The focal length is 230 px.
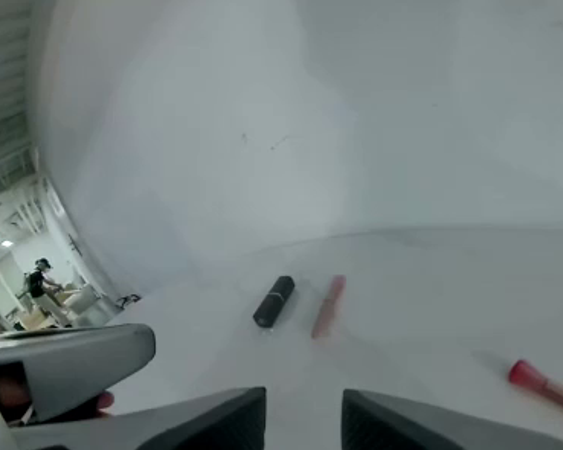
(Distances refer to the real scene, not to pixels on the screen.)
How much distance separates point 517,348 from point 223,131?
0.531 metres

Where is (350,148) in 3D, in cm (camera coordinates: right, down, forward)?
(10.1, -11.9, 34.1)

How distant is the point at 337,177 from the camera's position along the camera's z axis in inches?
14.43

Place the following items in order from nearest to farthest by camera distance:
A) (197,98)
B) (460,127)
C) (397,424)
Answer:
(397,424), (460,127), (197,98)

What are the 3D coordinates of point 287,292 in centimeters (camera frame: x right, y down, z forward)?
(0.7, 8.1, 26.8)

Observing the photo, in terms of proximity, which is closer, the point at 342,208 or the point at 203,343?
the point at 203,343

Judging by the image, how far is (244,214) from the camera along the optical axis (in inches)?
19.99

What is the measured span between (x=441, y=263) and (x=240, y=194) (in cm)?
39.6

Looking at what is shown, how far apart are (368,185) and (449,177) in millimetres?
118

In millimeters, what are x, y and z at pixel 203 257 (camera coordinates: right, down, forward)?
(-233, 90, 670)

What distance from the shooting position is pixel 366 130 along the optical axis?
1.041 feet

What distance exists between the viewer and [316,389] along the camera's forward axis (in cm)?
14.7

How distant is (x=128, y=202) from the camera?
2.689 feet

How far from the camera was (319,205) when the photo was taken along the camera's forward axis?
401mm

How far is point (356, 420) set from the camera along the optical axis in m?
0.070

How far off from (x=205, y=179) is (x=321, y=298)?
407 millimetres

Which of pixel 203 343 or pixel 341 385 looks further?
pixel 203 343

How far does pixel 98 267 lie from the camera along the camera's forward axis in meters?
1.778

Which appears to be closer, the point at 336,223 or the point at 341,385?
the point at 341,385

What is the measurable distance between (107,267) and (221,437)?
6.396 ft

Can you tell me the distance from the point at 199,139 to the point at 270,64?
0.227 m

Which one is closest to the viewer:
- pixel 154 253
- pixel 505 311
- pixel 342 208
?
pixel 505 311

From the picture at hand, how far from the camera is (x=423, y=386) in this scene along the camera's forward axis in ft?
0.378
